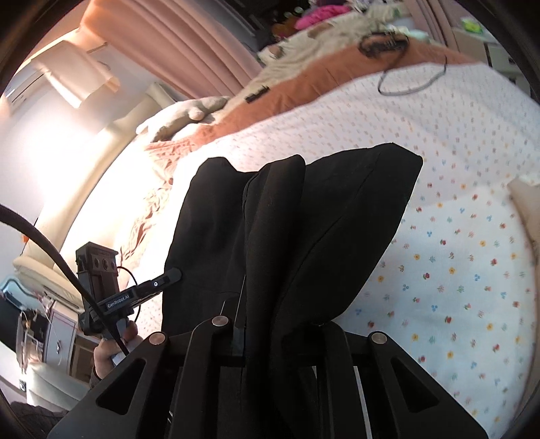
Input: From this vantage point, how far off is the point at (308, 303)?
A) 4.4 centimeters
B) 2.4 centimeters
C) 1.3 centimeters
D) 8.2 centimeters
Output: D) 8.2 centimeters
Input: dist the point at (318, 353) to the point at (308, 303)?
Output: 2.1 centimeters.
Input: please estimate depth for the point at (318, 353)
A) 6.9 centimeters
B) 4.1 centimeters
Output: A) 6.9 centimeters
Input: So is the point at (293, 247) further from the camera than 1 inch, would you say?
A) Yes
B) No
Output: A) Yes
